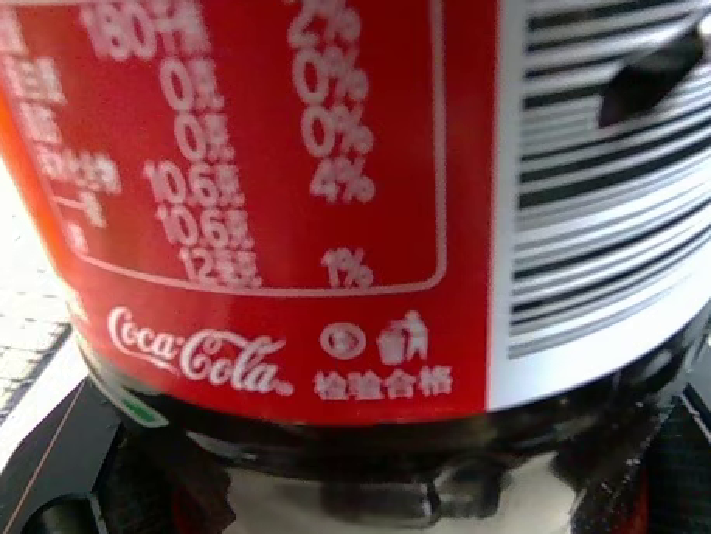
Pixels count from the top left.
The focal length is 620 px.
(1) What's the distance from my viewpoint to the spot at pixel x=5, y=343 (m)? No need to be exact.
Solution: Roughly 0.20 m.
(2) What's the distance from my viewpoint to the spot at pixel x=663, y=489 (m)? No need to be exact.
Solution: Roughly 0.07 m.
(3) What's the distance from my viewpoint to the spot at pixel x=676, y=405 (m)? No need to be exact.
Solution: Roughly 0.07 m.
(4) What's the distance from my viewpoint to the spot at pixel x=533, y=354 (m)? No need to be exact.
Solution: Roughly 0.05 m.
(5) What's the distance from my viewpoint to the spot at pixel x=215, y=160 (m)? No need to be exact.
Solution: Roughly 0.05 m.
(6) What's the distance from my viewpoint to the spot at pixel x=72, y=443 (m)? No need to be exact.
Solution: Roughly 0.06 m.
